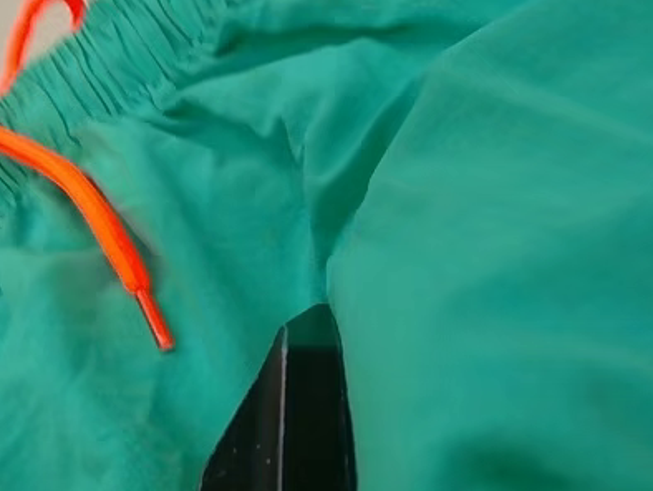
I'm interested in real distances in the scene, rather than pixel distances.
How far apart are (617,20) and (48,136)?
0.356 ft

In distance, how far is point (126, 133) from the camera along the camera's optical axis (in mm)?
122

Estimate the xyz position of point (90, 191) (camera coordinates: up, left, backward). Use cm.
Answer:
(1.0, 4.3, -11.8)

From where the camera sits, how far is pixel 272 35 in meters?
0.12

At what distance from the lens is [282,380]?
0.223ft

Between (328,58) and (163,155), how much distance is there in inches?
1.37

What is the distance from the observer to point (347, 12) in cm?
11.0

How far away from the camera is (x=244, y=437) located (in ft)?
0.22

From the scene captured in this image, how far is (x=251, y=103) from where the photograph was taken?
0.11 metres

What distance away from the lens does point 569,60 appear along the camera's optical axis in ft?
0.25

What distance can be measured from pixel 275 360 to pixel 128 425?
0.119ft

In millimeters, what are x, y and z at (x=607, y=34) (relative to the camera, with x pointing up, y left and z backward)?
(24, -32, -76)

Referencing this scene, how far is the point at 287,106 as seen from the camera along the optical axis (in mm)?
107

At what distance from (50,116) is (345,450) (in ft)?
0.35

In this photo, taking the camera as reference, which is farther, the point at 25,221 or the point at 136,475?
the point at 25,221

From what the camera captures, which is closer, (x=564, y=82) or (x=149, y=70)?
(x=564, y=82)

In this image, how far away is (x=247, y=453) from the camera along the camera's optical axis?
6.6cm

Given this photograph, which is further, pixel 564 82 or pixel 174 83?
pixel 174 83

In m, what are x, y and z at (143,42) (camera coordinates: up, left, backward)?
(0.040, 0.037, -0.131)

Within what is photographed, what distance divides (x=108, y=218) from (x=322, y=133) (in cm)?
4.2
